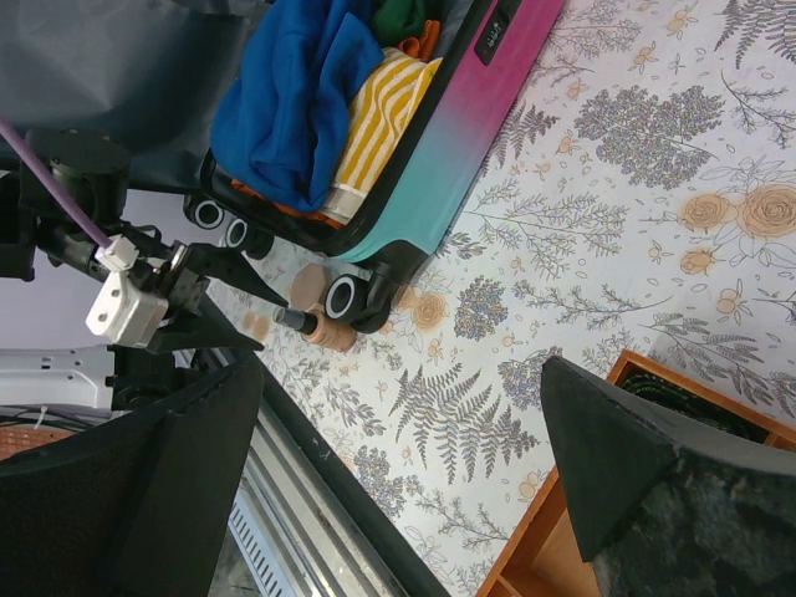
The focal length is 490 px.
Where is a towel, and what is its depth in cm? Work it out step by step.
Position in the image: (386, 105)
Edge pixels: (326, 213), (411, 57)
Size in pixels = √((411 - 326)² + (213 - 57)²) = 178 px
Real size ≈ 18.3 cm
Depth = focal length · real size / size in pixels = 490 · 18.3 / 178 = 50.4 cm
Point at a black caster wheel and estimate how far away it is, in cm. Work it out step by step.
Position in the image: (241, 236)
Edge pixels: (226, 229), (269, 250)
Size in pixels = √((269 - 226)² + (250 - 229)²) = 48 px
Real size ≈ 7.2 cm
Depth = focal length · real size / size in pixels = 490 · 7.2 / 48 = 73.5 cm
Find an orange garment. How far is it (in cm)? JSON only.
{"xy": [289, 212], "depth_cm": 55.4}
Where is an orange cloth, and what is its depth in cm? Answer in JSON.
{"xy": [418, 49], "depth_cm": 53.8}
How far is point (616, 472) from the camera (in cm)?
9.6
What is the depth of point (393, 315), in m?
0.52
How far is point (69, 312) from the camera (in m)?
0.82
